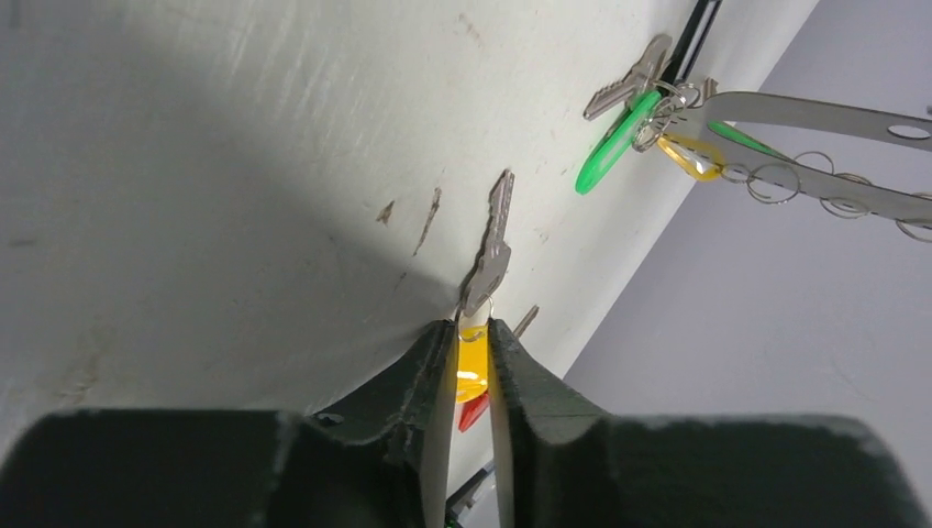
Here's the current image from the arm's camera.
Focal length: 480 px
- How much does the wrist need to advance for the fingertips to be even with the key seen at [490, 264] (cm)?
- 1.7 cm more.
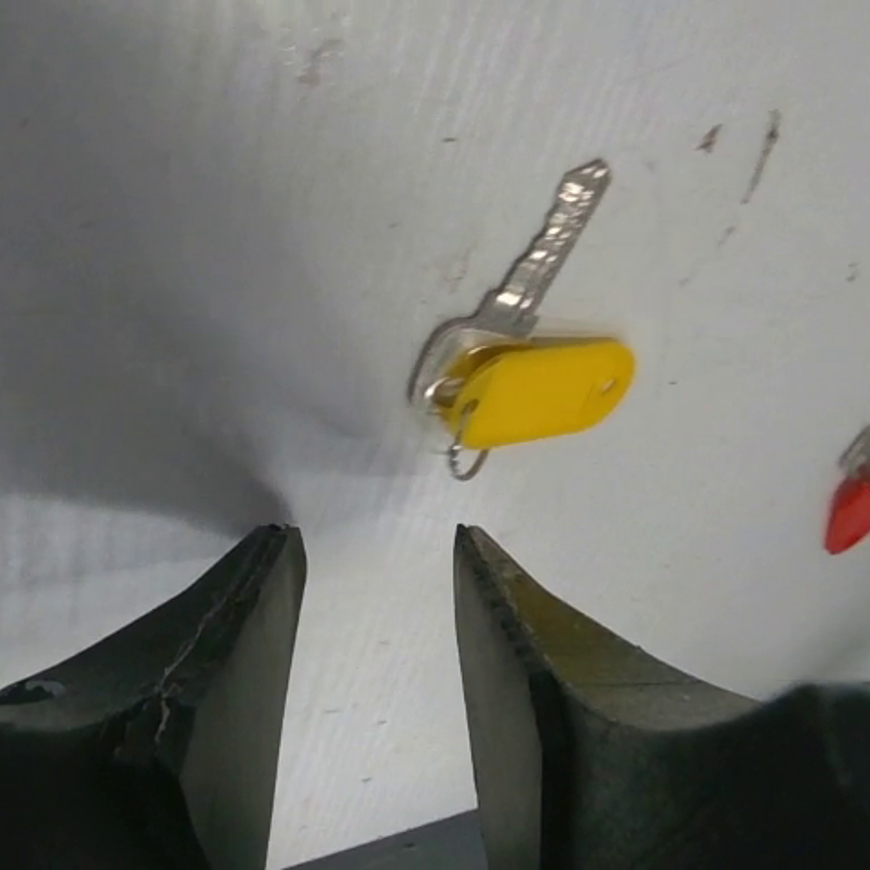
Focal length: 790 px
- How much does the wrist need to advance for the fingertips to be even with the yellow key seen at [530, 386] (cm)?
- 1.6 cm more.
